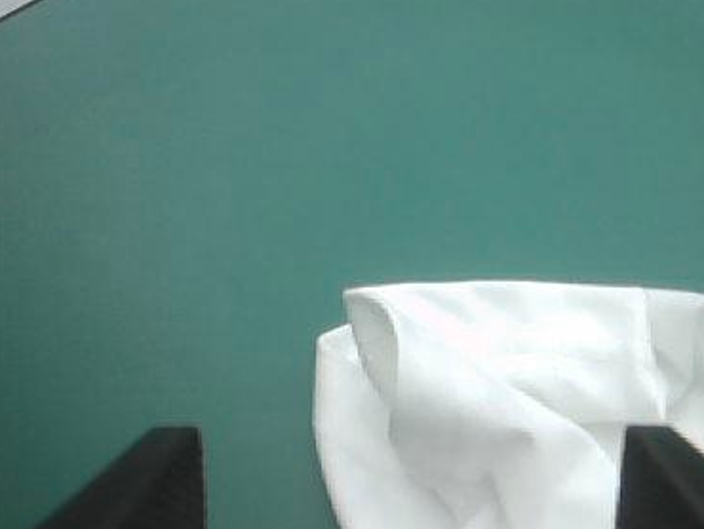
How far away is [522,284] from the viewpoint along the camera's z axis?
0.302m

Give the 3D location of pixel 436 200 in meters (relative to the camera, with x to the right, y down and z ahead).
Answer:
(0.029, -0.022, 0.325)

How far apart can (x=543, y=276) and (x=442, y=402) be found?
60mm

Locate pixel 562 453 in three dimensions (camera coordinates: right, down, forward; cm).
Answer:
(6.2, 5.6, 27.7)

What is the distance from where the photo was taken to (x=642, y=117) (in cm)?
33.5

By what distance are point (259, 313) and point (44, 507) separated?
85 mm

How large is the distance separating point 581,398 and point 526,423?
21 mm

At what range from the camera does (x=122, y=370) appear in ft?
0.998

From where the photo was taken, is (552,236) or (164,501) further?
(552,236)

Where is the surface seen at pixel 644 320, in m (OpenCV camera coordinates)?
(0.092, 0.018, 0.294)

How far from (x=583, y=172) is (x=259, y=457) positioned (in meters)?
0.147

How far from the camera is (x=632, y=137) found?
331 millimetres

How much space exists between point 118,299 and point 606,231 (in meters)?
0.164

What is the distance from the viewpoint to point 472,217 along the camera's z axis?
12.62 inches

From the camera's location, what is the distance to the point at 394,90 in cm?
34.7

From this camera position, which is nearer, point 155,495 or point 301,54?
point 155,495

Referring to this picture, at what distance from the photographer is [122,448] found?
293 millimetres

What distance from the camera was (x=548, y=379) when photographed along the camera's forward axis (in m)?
0.285

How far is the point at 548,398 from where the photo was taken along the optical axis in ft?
0.929
